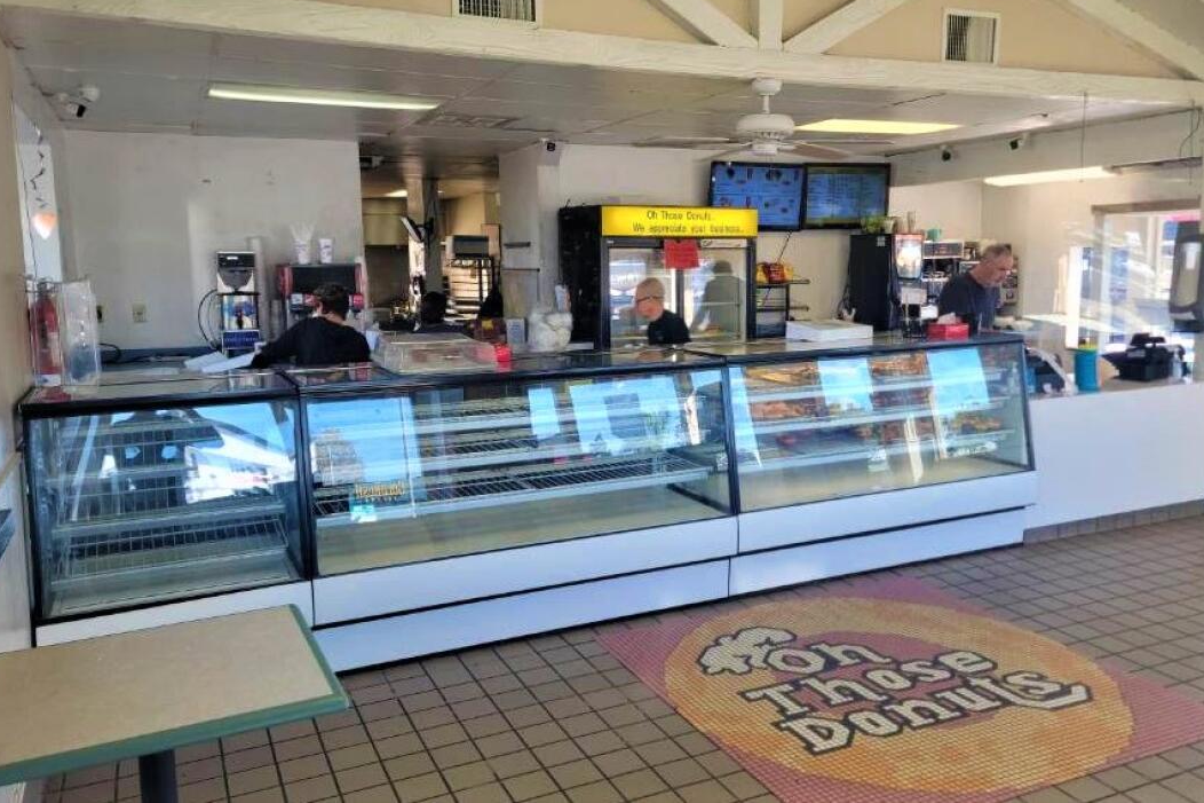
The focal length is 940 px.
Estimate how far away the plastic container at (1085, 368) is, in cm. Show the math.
Opposite edges: (1085, 345), (1087, 392)
Real span ≈ 30.8 cm
Span in pixels = √((1087 − 1085)² + (392 − 345)²) = 47 px
Distance from the camera = focal length × real span ÷ span in pixels = 940 × 30.8 ÷ 47 = 616.0 cm
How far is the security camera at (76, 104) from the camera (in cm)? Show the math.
Opposite edges: (54, 103), (100, 91)
Real span ≈ 26.7 cm
Span in pixels = √((100 − 54)² + (103 − 91)²) = 48 px
Distance from the camera = focal length × real span ÷ span in pixels = 940 × 26.7 ÷ 48 = 522.9 cm
